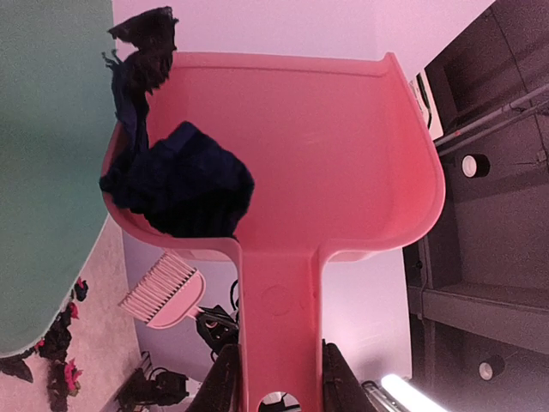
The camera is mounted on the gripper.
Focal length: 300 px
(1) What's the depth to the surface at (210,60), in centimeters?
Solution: I'd say 15.8 cm.
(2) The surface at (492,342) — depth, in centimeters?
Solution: I'd say 231.2 cm.
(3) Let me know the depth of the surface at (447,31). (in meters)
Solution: Roughly 0.576 m from the viewpoint.
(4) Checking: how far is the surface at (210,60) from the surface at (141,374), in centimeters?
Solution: ~88.5 cm
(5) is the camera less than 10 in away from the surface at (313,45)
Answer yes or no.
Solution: no
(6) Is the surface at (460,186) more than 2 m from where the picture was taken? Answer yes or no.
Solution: yes
